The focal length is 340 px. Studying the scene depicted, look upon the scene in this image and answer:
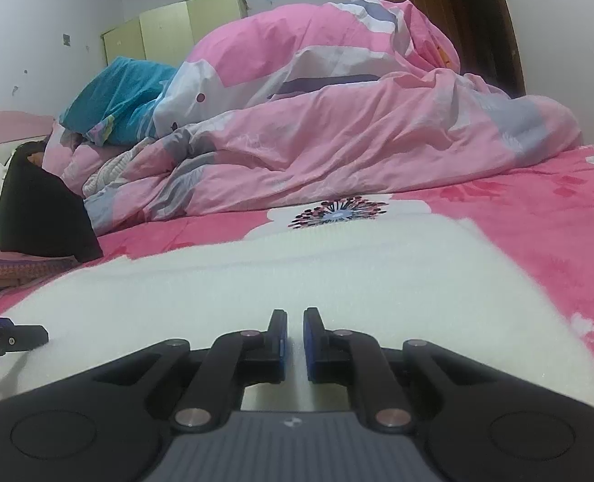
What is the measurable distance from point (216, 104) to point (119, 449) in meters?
0.775

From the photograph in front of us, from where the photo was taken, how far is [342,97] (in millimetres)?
596

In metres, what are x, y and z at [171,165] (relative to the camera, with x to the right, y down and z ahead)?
(-0.286, -0.173, 0.726)

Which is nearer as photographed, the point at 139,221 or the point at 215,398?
the point at 215,398

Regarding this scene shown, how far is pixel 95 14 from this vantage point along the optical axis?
1.846 m

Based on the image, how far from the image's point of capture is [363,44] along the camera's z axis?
65.8cm

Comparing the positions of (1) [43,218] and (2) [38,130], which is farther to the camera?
(2) [38,130]

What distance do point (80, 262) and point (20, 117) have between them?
134.2 centimetres

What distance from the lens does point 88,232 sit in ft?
1.966

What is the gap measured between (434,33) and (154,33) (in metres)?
2.023

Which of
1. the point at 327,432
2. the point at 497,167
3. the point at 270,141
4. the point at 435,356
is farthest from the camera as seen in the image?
the point at 270,141

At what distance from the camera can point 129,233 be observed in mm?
645

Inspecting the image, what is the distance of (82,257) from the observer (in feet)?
1.716

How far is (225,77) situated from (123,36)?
78.91 inches

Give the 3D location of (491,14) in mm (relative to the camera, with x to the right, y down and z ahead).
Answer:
(1263, -1462, 1559)

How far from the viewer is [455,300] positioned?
15.2cm

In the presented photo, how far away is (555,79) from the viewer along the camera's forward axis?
4.051 ft

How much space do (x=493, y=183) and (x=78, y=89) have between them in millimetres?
2307

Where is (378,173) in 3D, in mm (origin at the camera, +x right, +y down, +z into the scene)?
(131, -108, 523)

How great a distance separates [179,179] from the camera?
0.673 m

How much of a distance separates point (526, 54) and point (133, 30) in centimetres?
259.8

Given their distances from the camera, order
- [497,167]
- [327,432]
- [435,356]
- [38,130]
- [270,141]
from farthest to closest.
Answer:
[38,130]
[270,141]
[497,167]
[435,356]
[327,432]

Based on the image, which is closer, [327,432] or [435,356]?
[327,432]
